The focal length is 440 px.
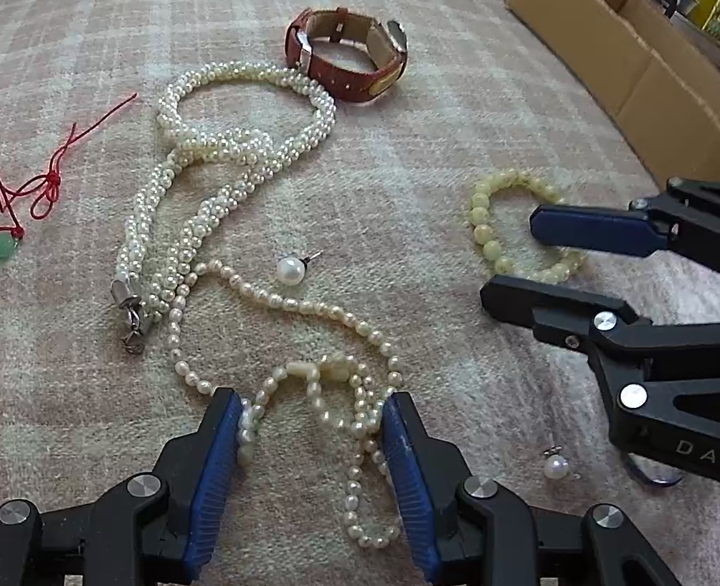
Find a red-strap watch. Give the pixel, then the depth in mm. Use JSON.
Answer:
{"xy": [351, 52], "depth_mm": 207}

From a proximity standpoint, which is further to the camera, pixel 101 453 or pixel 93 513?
pixel 101 453

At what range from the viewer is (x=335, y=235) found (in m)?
0.15

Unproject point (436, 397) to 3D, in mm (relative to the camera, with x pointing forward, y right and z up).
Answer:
(135, 24, -32)

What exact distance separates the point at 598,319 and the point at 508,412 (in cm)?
4.4

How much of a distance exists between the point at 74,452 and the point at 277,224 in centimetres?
9.8

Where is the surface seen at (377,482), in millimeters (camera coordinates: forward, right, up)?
(119, 6, -54)

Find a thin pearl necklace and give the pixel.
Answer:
(307, 311)

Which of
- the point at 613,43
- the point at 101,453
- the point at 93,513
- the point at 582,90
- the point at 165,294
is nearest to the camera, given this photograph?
the point at 93,513

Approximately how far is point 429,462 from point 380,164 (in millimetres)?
119

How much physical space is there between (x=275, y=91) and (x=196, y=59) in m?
0.04

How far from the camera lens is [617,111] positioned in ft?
0.79

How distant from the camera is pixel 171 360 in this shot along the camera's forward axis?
119 mm

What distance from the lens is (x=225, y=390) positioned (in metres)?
0.11

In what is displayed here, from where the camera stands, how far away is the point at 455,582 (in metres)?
0.07

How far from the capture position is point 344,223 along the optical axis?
6.06 inches

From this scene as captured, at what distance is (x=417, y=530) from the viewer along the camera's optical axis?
0.08 metres

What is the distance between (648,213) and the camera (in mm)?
145

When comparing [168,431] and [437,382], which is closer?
[168,431]

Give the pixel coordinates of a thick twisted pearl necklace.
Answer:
(235, 139)
